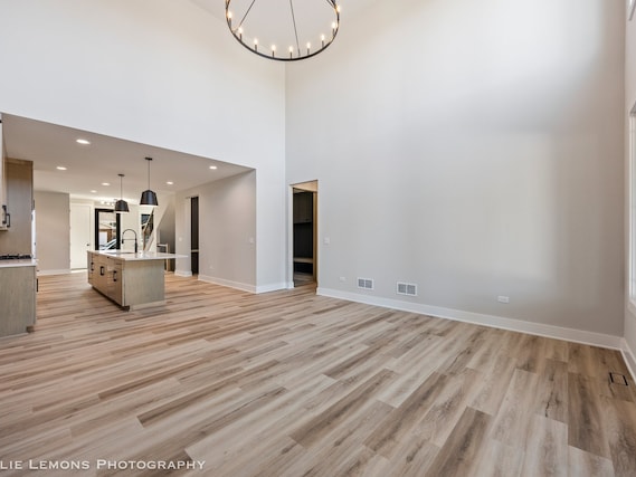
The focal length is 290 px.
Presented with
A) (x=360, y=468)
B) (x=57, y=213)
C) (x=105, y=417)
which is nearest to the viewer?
(x=360, y=468)

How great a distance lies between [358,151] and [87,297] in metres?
5.98

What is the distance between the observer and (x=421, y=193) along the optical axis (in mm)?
4518

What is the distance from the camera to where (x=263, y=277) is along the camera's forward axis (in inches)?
246

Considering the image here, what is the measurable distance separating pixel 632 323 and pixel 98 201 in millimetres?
14214

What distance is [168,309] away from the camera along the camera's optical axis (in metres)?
4.73

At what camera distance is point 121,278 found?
4723 millimetres

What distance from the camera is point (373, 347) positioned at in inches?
123

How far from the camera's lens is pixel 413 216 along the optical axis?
4610 millimetres

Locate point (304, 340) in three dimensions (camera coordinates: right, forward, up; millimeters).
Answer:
(-158, 3344, -1183)

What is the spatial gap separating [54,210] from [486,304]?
461 inches

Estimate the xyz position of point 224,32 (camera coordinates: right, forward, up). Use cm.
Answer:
(-179, 543, 391)

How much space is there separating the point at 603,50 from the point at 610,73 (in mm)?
270

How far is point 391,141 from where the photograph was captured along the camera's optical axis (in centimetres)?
485

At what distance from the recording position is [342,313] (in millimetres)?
4504

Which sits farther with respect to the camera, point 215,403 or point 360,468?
point 215,403

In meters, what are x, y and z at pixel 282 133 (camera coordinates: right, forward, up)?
(-0.81, 6.48, 2.38)

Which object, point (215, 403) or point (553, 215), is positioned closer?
point (215, 403)

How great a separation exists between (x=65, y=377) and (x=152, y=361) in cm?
66

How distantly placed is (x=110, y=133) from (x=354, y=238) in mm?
4136

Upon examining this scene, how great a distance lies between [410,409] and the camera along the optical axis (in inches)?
80.6

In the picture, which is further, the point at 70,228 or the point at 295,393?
the point at 70,228

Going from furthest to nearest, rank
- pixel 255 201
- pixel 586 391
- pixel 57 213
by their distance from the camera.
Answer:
pixel 57 213 > pixel 255 201 > pixel 586 391
